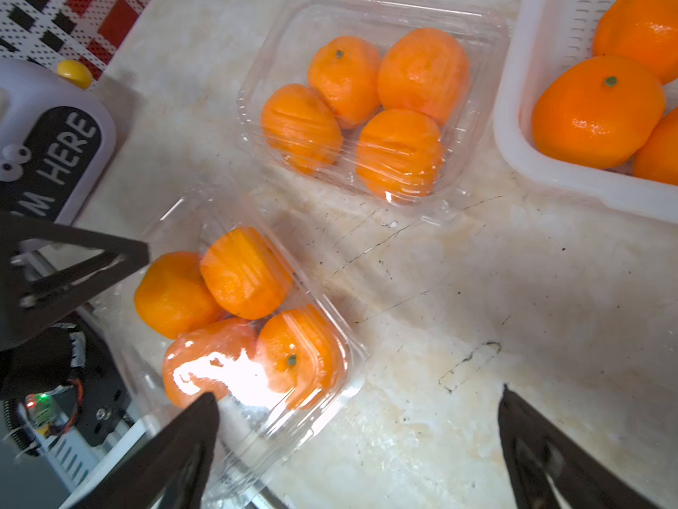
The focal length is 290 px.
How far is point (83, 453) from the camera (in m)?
0.286
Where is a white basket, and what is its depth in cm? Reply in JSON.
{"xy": [575, 15], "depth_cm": 27.9}
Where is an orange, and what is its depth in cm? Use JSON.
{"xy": [597, 114], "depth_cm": 19.8}
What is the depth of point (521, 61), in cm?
17.7
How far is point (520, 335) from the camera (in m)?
0.232
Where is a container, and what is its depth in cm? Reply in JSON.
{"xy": [315, 19], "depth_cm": 35.7}
